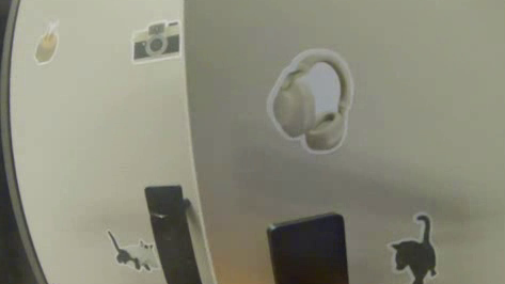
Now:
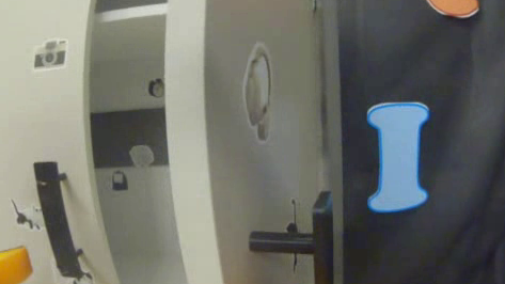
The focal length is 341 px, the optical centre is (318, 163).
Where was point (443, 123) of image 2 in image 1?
out of view
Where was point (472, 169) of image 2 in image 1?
out of view
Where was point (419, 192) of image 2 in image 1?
out of view
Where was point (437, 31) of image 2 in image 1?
out of view
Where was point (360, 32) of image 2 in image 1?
hidden
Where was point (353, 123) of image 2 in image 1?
hidden
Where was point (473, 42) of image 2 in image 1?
out of view
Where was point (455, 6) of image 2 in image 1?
out of view
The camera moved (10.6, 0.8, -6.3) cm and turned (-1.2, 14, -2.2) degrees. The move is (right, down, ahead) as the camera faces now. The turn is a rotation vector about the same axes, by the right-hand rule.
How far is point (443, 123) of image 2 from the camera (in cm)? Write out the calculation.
In image 1: out of view, so can't triangulate
Depth ≈ 80.8 cm
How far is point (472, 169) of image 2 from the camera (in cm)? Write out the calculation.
In image 1: out of view, so can't triangulate
Depth ≈ 80.6 cm
